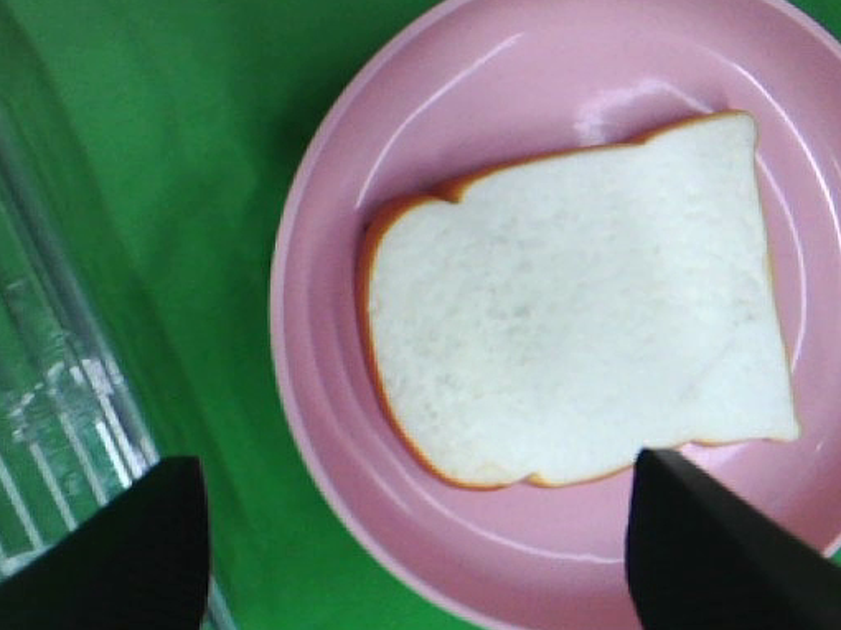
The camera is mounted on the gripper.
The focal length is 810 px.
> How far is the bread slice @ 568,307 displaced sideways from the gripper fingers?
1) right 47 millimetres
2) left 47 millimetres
1
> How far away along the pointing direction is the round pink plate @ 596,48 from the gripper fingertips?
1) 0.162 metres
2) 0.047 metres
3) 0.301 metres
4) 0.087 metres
1
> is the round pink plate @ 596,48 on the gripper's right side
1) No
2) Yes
2
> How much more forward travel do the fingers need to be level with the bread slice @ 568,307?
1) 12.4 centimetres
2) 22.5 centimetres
1
